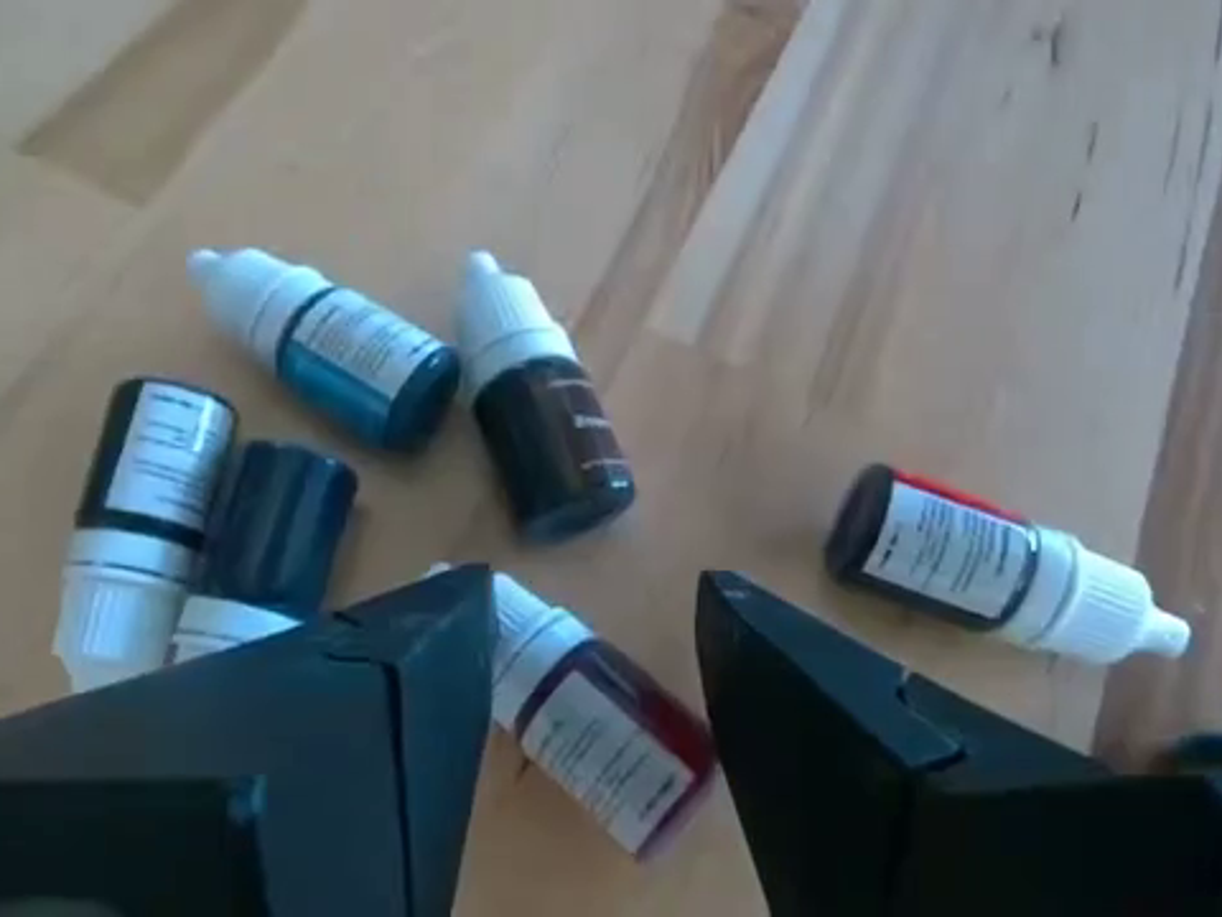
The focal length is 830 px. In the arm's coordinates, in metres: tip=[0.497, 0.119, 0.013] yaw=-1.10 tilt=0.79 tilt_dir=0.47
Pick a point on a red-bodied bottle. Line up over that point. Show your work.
Red-bodied bottle: pixel (574, 714)
Going straight down, the gripper lands at: (601, 618)
Error right in the image ≈ -0.004 m
Error up in the image ≈ -0.015 m
Image right, in the arm's axes = (cos(yaw), sin(yaw)) = (cos(-1.10), sin(-1.10)) = (0.454, -0.891)
Image up, in the arm's axes = (-sin(yaw), cos(yaw)) = (0.891, 0.454)
Move = error right × image right + error up × image up = -0.004 × (0.454, -0.891) + (-0.015) × (0.891, 0.454) = (-0.015, -0.003) m
New position = tip + move = (0.497, 0.119) + (-0.015, -0.003) = (0.482, 0.116) m
Length of the move = √((-0.015)² + (-0.003)²) = 0.015 m
Lined up before moving (within 0.02 m)? 0.015 < 0.02, so yes
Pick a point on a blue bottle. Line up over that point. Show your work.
Blue bottle: pixel (334, 345)
Going straight down, the gripper lands at: (601, 618)
Error right in the image ≈ -0.040 m
Error up in the image ≈ 0.040 m
Image right, in the arm's axes = (cos(yaw), sin(yaw)) = (cos(-1.10), sin(-1.10)) = (0.454, -0.891)
Image up, in the arm's axes = (-sin(yaw), cos(yaw)) = (0.891, 0.454)
Move = error right × image right + error up × image up = -0.040 × (0.454, -0.891) + 0.040 × (0.891, 0.454) = (0.017, 0.054) m
New position = tip + move = (0.497, 0.119) + (0.017, 0.054) = (0.514, 0.173) m
Length of the move = √(0.017² + 0.054²) = 0.057 m
Lined up before moving (within 0.02 m)? 0.057 ≥ 0.02, so no
